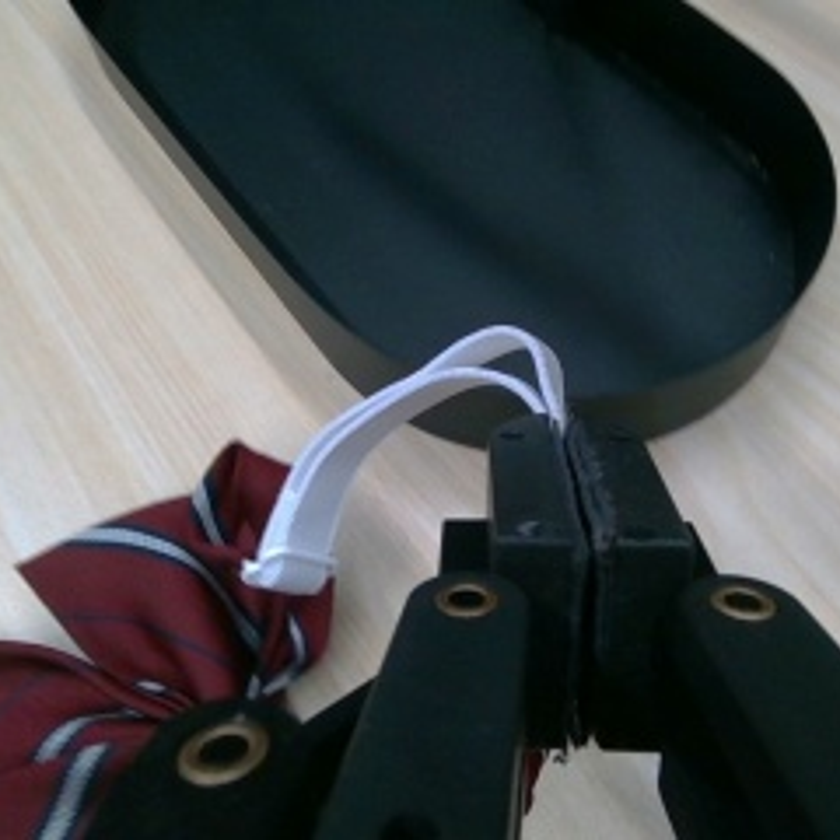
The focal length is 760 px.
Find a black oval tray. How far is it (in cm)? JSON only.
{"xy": [474, 166], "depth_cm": 24.0}
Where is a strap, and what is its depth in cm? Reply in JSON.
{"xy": [320, 481], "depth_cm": 15.3}
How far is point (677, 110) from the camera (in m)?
0.25
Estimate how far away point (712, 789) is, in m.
0.06
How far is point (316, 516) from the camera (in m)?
0.16
